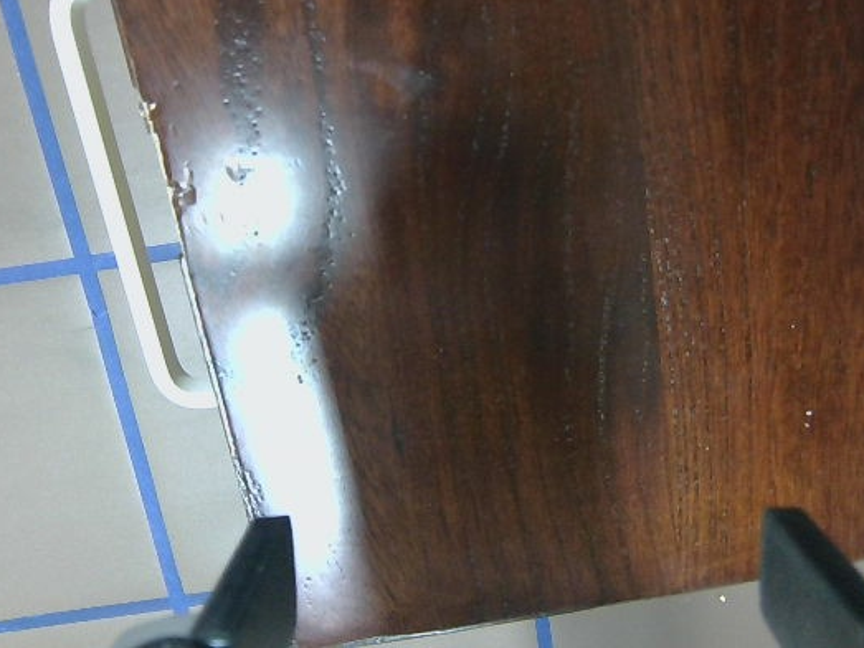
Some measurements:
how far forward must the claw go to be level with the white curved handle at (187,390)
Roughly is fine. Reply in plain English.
Estimated 0.14 metres.
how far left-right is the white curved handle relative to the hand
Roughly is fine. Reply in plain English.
Estimate: 0.12 metres to the left.
